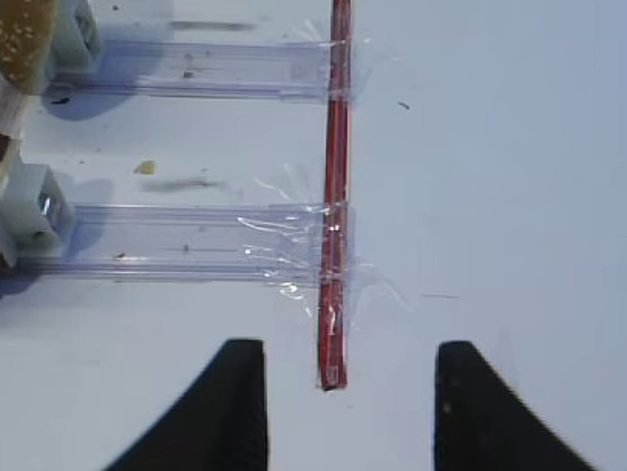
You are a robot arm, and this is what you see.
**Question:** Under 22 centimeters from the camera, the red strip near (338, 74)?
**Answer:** No

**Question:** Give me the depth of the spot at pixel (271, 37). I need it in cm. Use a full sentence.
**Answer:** The distance between the lens and the spot at pixel (271, 37) is 41.3 centimeters.

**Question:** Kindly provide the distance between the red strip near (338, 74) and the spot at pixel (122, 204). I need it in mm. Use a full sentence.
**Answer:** The distance separating the red strip near (338, 74) and the spot at pixel (122, 204) is roughly 132 millimeters.

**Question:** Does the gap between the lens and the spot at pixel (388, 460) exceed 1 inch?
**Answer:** Yes

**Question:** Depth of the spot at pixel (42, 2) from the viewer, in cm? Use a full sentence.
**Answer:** From where the picture was taken, the spot at pixel (42, 2) is about 31.8 centimeters away.

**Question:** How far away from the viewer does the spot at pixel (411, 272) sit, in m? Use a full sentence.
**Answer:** In this image, the depth of the spot at pixel (411, 272) is roughly 0.332 meters.

